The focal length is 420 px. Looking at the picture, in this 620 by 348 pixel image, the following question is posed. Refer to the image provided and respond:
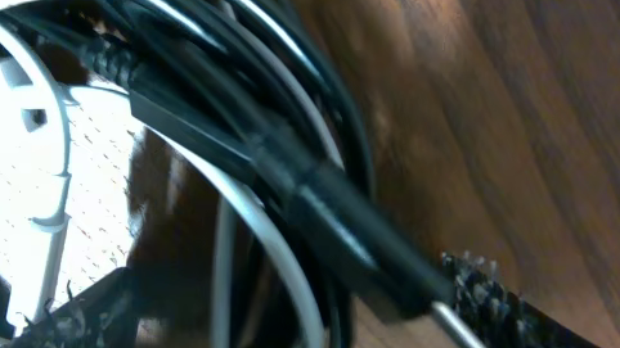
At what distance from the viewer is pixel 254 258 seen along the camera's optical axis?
91 mm

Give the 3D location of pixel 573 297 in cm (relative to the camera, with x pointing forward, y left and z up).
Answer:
(10.6, -6.2, -2.9)

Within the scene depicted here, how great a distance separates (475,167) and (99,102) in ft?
0.258

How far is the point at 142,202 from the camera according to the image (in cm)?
8.8

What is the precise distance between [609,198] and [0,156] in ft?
0.433

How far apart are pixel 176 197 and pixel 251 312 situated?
31 millimetres

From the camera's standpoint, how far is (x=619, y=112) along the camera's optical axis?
9.1 cm

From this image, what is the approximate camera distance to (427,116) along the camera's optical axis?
87 mm

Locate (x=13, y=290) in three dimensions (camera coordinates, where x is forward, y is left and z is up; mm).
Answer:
(85, 64, -25)

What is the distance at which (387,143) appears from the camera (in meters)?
0.089

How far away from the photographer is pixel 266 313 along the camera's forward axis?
7.9cm

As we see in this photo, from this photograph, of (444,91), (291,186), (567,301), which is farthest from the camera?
(567,301)

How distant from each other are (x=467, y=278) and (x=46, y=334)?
6.9 centimetres

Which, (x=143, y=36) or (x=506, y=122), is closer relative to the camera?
(x=143, y=36)

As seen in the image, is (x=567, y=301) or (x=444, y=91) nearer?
(x=444, y=91)

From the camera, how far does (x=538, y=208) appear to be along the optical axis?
97 millimetres

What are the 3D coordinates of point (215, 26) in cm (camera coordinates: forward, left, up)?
(6.6, 1.5, 2.4)

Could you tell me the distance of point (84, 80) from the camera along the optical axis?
0.078 metres

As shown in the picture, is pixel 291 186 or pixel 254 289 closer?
pixel 291 186

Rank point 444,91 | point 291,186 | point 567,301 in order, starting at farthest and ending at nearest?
1. point 567,301
2. point 444,91
3. point 291,186

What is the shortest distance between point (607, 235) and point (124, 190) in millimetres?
109

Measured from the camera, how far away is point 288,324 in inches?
2.93

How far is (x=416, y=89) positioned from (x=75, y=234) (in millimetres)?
80
